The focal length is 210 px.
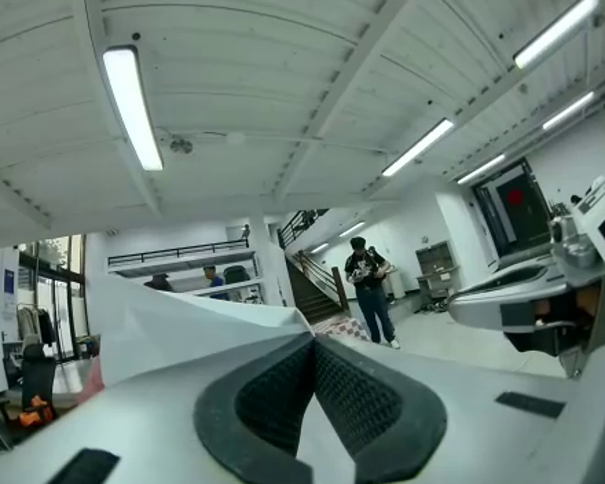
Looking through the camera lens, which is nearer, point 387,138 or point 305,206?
point 387,138

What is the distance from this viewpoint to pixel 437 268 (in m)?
4.074

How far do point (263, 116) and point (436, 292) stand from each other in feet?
15.235

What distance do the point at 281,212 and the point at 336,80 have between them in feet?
7.492

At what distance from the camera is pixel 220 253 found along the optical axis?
2485mm

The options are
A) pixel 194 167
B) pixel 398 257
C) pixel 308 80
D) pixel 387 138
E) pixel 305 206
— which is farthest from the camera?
pixel 398 257

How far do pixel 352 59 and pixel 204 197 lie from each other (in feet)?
8.846

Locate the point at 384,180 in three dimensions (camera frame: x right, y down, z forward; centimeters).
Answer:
(157.9, -118.4, 374.0)

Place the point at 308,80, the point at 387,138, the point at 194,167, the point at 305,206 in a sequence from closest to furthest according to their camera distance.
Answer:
the point at 308,80 < the point at 194,167 < the point at 387,138 < the point at 305,206

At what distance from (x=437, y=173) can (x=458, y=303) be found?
536.3 centimetres

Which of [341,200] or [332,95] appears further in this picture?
[341,200]

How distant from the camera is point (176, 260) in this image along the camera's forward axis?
2242 mm

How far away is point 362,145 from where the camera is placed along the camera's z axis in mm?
2654

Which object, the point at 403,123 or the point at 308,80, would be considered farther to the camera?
the point at 403,123

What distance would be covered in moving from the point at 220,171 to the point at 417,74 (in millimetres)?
2549

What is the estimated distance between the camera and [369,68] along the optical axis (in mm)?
1339

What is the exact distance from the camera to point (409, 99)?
1917 millimetres

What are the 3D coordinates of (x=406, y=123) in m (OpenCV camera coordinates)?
(1.360, -1.567, 2.314)

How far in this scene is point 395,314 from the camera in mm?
3850

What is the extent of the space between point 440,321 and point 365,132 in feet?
10.519

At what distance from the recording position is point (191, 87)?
1327 mm

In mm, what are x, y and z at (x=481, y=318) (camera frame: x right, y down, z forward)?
(146, 64, 132)

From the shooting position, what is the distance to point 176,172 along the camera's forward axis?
229.3 cm
